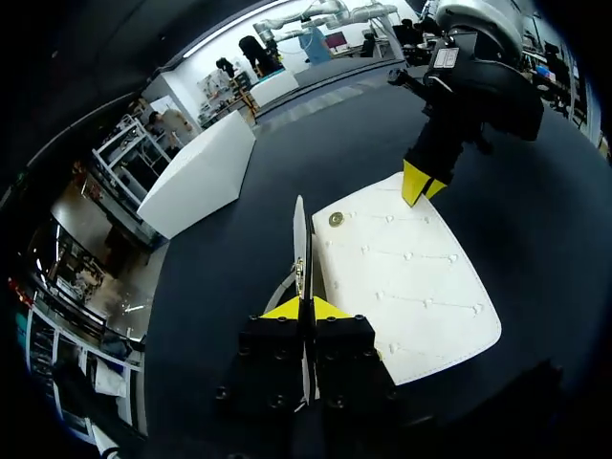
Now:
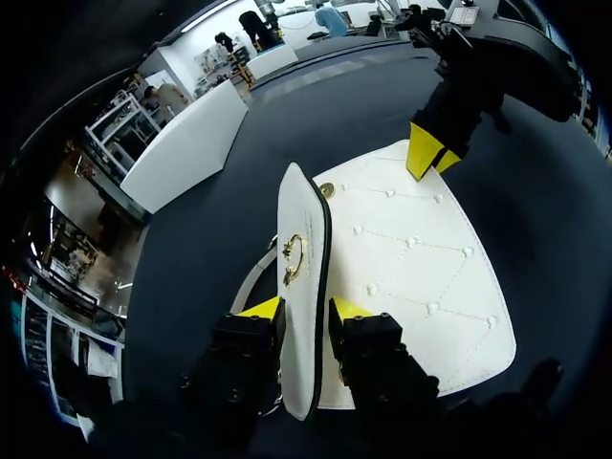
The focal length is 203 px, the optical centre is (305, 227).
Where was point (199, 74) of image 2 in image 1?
[202, 99]
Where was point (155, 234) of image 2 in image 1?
[173, 259]
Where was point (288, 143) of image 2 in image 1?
[297, 172]
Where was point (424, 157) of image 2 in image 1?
[415, 186]
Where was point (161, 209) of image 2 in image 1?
[178, 235]
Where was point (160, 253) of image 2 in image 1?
[180, 276]
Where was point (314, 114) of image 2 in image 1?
[319, 144]
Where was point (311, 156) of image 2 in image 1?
[320, 184]
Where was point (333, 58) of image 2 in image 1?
[332, 84]
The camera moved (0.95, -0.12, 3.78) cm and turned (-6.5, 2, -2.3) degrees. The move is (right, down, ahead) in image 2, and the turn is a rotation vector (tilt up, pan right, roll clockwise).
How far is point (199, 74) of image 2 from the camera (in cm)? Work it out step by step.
In image 1: (202, 99)
Lens distortion: too large to triangulate
Depth ≈ 362.5 cm
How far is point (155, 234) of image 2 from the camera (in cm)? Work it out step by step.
In image 1: (173, 259)
Lens distortion: too large to triangulate
Depth ≈ 40.9 cm
